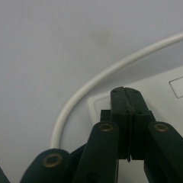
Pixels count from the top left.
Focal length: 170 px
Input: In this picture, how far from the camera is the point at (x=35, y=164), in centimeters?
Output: In camera coordinates, the point at (x=35, y=164) has a depth of 5.8 cm.
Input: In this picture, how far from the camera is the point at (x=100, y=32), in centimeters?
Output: In camera coordinates, the point at (x=100, y=32) has a depth of 17.0 cm.
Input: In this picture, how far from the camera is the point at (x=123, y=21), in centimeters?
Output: In camera coordinates, the point at (x=123, y=21) has a depth of 17.2 cm.
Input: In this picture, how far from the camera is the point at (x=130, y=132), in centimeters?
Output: In camera coordinates, the point at (x=130, y=132) has a depth of 7.7 cm.
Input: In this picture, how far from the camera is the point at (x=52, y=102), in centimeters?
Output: In camera coordinates, the point at (x=52, y=102) has a depth of 15.1 cm.
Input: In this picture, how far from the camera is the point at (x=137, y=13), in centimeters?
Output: In camera coordinates, the point at (x=137, y=13) has a depth of 17.3 cm.
